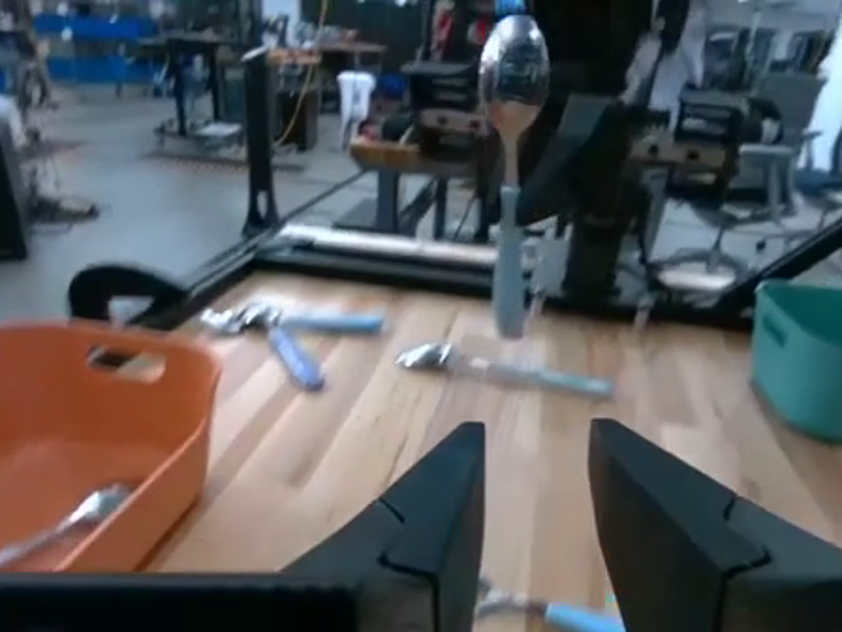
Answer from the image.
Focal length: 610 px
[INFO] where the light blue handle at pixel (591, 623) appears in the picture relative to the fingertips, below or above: below
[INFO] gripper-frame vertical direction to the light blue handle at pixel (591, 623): down
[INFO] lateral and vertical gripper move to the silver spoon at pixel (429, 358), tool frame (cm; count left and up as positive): (6, -13)
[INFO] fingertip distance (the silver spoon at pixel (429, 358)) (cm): 41
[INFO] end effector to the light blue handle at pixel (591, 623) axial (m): 0.12
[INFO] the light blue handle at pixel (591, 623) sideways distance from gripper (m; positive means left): -0.04
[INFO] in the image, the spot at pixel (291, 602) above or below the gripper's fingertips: below
